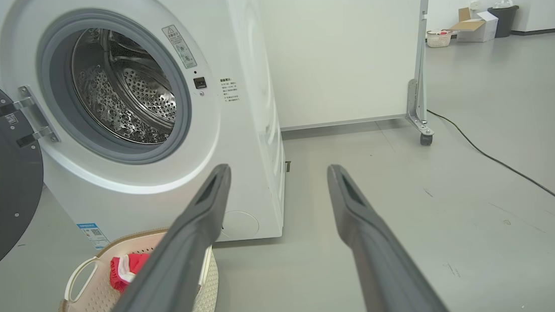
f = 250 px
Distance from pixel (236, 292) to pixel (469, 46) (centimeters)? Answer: 277.6 cm.
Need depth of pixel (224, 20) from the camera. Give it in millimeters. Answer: 387 mm.
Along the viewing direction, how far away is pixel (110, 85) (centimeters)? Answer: 74.9 cm.
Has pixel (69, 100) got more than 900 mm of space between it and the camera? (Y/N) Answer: N.
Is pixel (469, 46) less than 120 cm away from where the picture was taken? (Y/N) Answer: N.
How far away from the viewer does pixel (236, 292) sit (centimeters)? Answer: 56.8 cm.
